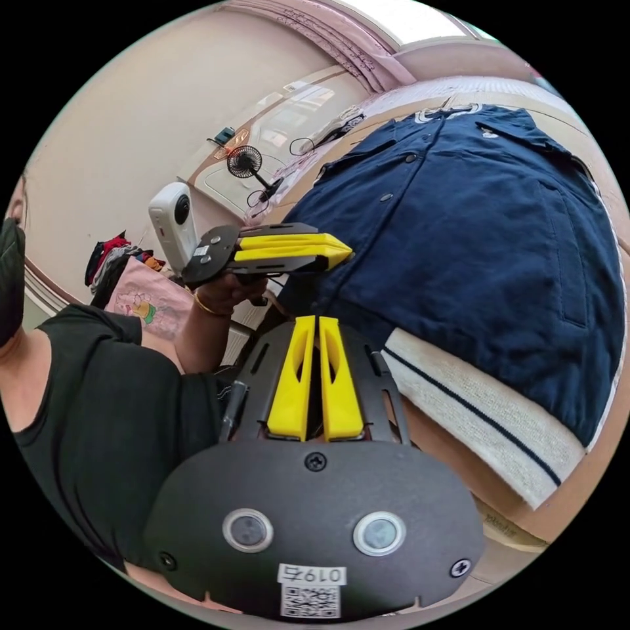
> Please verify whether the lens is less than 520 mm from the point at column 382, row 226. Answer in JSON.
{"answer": true}
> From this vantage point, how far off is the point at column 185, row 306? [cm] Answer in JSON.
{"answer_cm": 120}
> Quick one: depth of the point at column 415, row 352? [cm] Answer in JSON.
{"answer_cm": 17}
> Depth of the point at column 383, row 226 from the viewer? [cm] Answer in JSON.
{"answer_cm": 27}
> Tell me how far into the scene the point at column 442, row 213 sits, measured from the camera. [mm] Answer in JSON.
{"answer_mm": 199}
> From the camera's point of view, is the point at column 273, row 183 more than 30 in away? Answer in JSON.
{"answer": true}
